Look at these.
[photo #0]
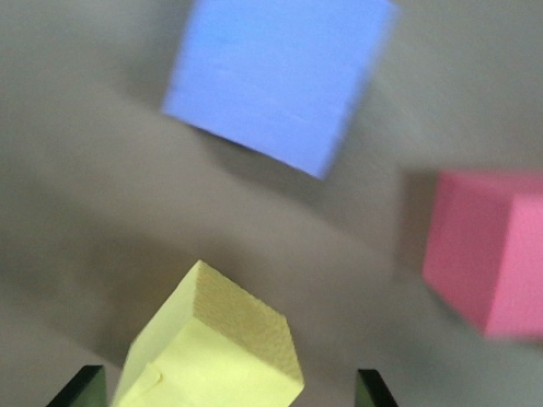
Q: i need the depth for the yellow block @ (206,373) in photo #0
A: 0.167 m
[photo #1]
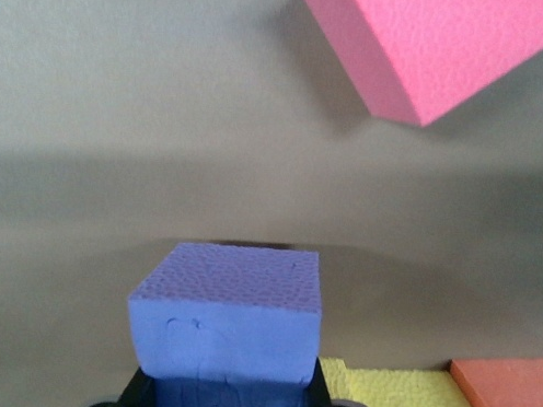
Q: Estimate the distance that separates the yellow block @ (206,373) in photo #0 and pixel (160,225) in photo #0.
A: 0.078 m
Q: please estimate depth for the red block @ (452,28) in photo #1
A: 0.127 m
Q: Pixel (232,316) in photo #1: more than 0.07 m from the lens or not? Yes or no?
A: Yes
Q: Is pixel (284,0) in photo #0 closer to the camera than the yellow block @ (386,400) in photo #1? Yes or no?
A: Yes
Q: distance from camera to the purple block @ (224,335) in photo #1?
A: 0.124 m
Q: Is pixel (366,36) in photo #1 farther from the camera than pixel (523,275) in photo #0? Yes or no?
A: No
